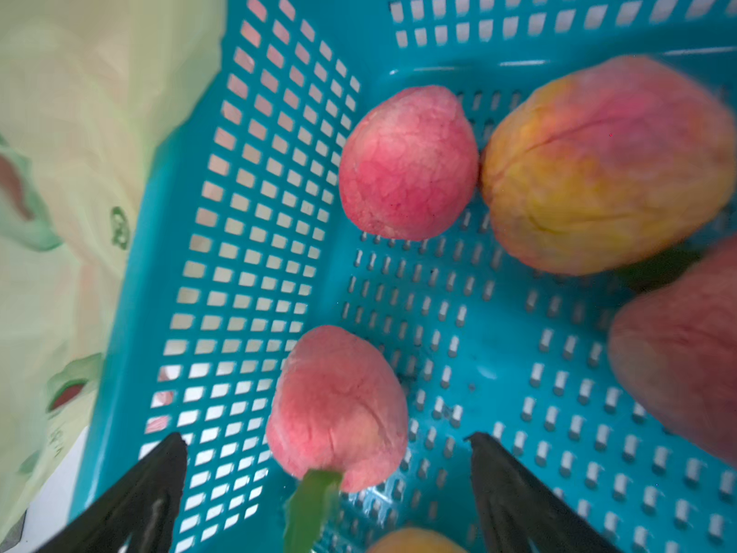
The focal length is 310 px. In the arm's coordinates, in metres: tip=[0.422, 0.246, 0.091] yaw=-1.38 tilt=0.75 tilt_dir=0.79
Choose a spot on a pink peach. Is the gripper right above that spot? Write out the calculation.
Pink peach: at (336, 407)
Where the gripper would land: (361, 421)
Error right in the picture ≈ -0.008 m
Error up in the picture ≈ 0.006 m
Picture right, in the arm's axes = (cos(yaw), sin(yaw)) = (cos(-1.38), sin(-1.38)) = (0.190, -0.982)
Picture up, in the arm's axes = (-sin(yaw), cos(yaw)) = (0.982, 0.190)
Move = error right × picture right + error up × picture up = -0.008 × (0.190, -0.982) + 0.006 × (0.982, 0.190) = (0.004, 0.009) m
Goal = tip + move = (0.422, 0.246) + (0.004, 0.009) = (0.426, 0.255) m
Length of the move = √(0.004² + 0.009²) = 0.010 m
Lined up (within 0.02 m)? 0.010 < 0.02, so yes
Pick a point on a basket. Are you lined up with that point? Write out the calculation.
Basket: at (260, 239)
Where the gripper would land: (361, 421)
Error right in the picture ≈ -0.051 m
Error up in the picture ≈ 0.074 m
Picture right, in the arm's axes = (cos(yaw), sin(yaw)) = (cos(-1.38), sin(-1.38)) = (0.190, -0.982)
Picture up, in the arm's axes = (-sin(yaw), cos(yaw)) = (0.982, 0.190)
Move = error right × picture right + error up × picture up = -0.051 × (0.190, -0.982) + 0.074 × (0.982, 0.190) = (0.063, 0.064) m
Goal = tip + move = (0.422, 0.246) + (0.063, 0.064) = (0.485, 0.310) m
Length of the move = √(0.063² + 0.064²) = 0.090 m
Lined up (within 0.02 m)? 0.090 ≥ 0.02, so no
